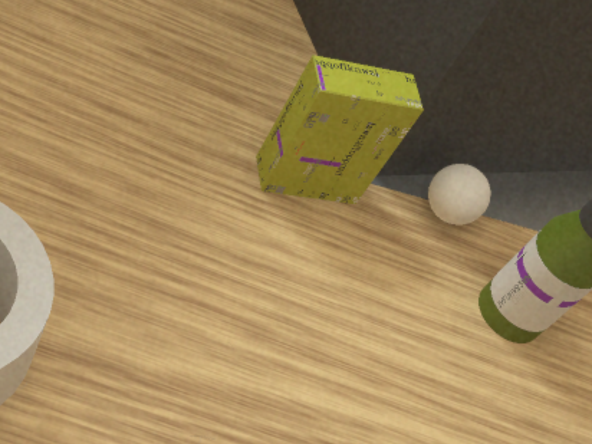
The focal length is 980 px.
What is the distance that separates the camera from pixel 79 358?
492mm

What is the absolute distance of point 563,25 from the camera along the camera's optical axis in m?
0.588

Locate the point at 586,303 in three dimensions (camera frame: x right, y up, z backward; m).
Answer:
(0.195, -0.055, -0.667)

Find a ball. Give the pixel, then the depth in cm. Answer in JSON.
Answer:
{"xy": [459, 194], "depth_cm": 63.1}

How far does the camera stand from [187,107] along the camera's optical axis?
63.0 cm

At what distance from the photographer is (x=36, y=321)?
1.445ft

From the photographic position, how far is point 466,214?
63.7cm

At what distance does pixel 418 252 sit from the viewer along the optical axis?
634 millimetres

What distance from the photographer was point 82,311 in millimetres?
509

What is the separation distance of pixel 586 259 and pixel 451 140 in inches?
5.30

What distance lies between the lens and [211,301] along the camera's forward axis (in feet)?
1.792

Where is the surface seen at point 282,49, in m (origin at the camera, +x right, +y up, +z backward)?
(-0.010, 0.122, -0.702)

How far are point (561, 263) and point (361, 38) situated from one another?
0.206 metres

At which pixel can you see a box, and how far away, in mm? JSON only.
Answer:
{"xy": [336, 130], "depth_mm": 573}

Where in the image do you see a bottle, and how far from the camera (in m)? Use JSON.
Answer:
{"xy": [558, 267], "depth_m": 0.568}
